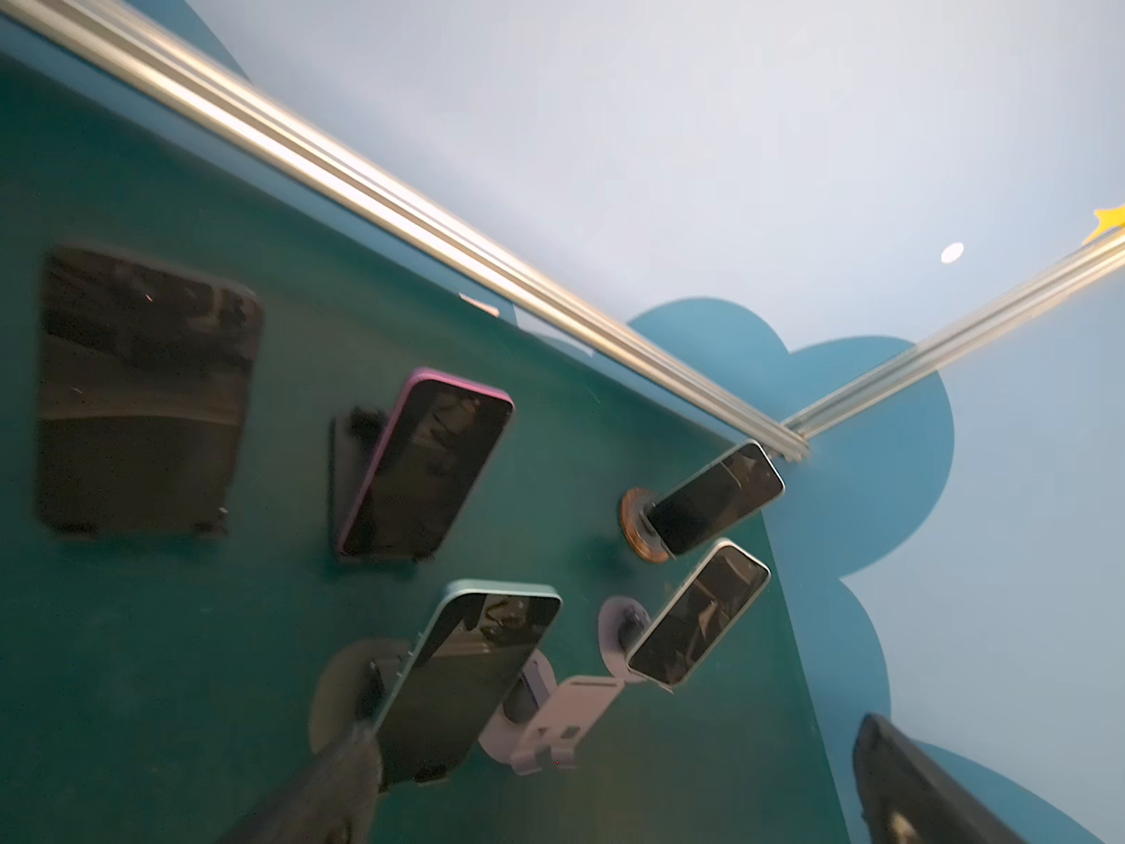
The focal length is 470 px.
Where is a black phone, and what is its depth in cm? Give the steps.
Location: (737, 484)
Edges: (657, 534), (771, 462)
Apparent size = √((771 − 657)² + (534 − 462)²) = 135 px
Actual size ≈ 14.3 cm
Distance from the camera = focal length × actual size / apparent size = 470 × 14.3 / 135 = 49.8 cm
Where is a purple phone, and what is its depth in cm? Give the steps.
Location: (451, 414)
Edges: (374, 450), (467, 496)
Apparent size = √((467 − 374)² + (496 − 450)²) = 104 px
Actual size ≈ 7.0 cm
Distance from the camera = focal length × actual size / apparent size = 470 × 7.0 / 104 = 31.6 cm
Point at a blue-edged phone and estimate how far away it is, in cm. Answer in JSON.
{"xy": [489, 625], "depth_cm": 23.9}
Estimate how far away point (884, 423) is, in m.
0.746
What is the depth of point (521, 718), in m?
0.376
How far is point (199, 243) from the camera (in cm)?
36.0
